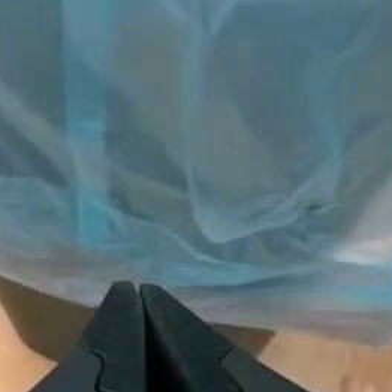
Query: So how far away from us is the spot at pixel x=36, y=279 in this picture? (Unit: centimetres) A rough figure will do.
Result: about 18 centimetres
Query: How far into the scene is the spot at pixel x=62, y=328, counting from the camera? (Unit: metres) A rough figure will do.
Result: about 0.24 metres
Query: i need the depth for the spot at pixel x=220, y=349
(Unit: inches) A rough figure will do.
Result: about 3 inches
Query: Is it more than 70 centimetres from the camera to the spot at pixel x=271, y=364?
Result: nope
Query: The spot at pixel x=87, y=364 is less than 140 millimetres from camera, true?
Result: yep
